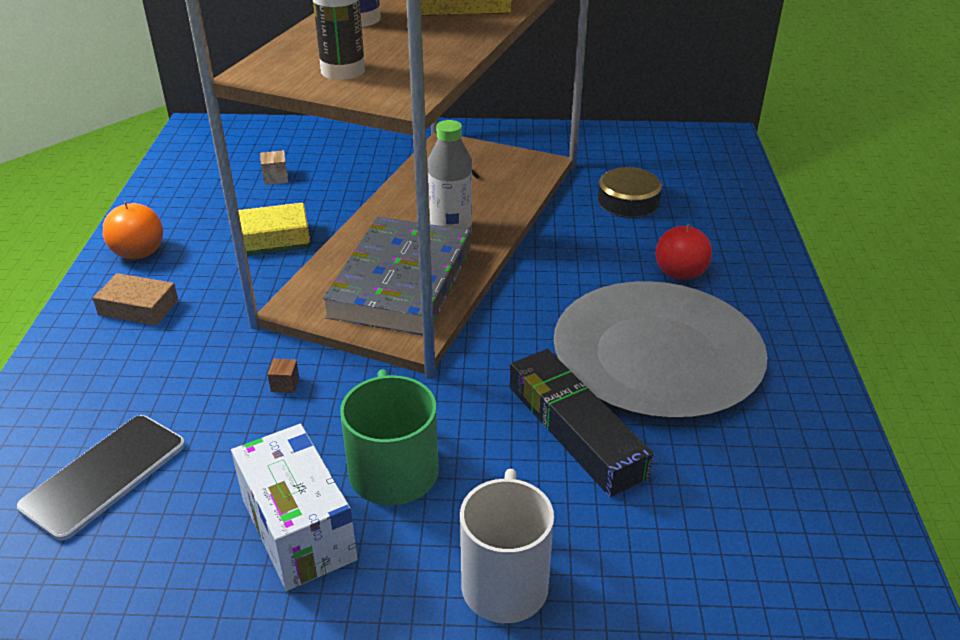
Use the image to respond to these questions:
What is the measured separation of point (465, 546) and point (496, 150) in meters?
0.774

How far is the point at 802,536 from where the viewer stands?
834 mm

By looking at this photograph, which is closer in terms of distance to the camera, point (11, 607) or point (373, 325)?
point (11, 607)

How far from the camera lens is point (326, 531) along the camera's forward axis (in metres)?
0.770

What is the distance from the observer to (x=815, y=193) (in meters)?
2.869

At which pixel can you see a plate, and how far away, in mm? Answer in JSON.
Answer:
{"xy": [661, 349], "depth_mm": 1032}

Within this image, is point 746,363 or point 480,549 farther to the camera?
point 746,363

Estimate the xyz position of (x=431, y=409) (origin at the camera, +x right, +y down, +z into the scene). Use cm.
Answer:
(-4.5, 8.3, 86.4)

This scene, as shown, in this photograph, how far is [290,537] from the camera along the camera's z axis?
0.752 metres

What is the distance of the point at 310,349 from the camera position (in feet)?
3.405

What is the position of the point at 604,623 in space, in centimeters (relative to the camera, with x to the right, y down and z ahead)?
(10.3, 25.0, 76.4)

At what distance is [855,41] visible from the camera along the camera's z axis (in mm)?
3829

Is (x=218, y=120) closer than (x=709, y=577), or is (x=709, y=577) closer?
(x=709, y=577)

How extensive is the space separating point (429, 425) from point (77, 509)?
33.3 cm

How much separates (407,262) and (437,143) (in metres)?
0.151

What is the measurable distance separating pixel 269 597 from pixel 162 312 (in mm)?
427

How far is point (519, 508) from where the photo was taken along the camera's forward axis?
77.9 centimetres

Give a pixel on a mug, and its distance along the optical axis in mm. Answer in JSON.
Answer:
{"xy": [506, 572], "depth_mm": 722}

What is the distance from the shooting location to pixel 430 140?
1.400 metres
